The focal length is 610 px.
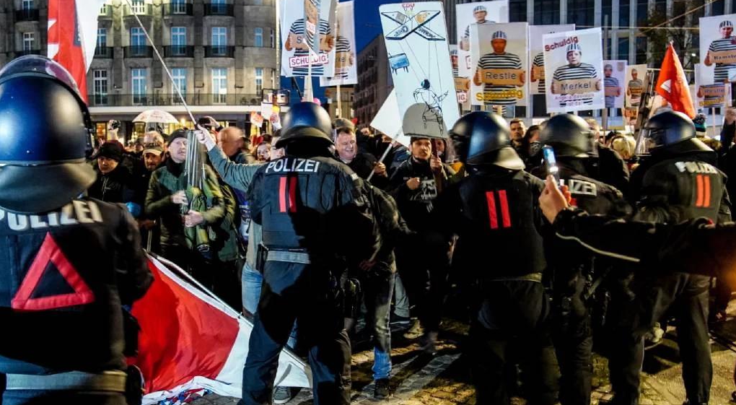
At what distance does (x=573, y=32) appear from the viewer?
41.6 ft

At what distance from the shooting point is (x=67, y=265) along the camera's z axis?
227 centimetres

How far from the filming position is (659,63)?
39163 mm

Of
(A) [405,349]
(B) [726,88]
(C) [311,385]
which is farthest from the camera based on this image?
(B) [726,88]

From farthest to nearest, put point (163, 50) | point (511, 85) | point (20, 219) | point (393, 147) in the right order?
point (163, 50) → point (511, 85) → point (393, 147) → point (20, 219)

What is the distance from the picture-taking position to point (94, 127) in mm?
2840

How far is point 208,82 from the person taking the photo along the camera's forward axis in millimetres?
45874

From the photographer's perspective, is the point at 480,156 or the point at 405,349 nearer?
the point at 480,156

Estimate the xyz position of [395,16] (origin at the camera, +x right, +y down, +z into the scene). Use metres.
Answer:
(0.30, -2.06, 6.73)

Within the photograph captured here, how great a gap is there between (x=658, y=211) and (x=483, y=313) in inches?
60.5

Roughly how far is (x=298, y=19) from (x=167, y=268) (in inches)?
379

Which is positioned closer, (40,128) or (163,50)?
(40,128)

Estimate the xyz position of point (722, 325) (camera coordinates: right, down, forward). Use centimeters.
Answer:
(411, 143, 710)

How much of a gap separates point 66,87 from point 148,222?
4.20 meters

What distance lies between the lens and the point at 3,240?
223 cm

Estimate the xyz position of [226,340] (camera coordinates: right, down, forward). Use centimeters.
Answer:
(-110, 107, 472)

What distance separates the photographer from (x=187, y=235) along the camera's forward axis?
644 cm

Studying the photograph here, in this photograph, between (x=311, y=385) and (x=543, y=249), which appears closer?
(x=543, y=249)

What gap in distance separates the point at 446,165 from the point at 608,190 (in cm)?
230

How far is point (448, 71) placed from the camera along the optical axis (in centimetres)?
632

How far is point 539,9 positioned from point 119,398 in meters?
58.4

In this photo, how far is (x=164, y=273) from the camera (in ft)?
14.8

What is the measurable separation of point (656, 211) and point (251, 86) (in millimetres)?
43971
